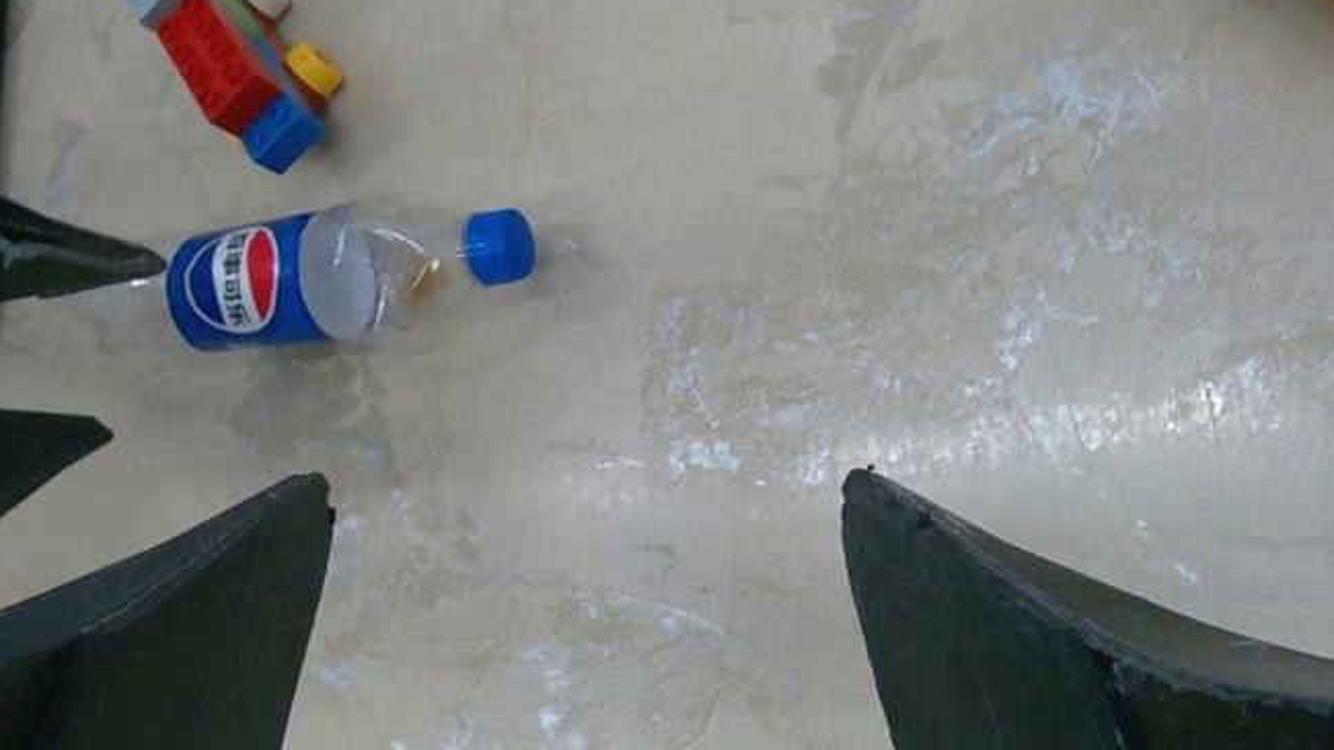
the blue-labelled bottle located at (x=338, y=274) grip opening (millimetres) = 57
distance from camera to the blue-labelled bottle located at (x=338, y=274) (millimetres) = 375
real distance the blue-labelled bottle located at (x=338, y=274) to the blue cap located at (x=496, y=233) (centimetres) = 7.3
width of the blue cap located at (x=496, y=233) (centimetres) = 2.8
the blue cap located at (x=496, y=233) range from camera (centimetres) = 35.5
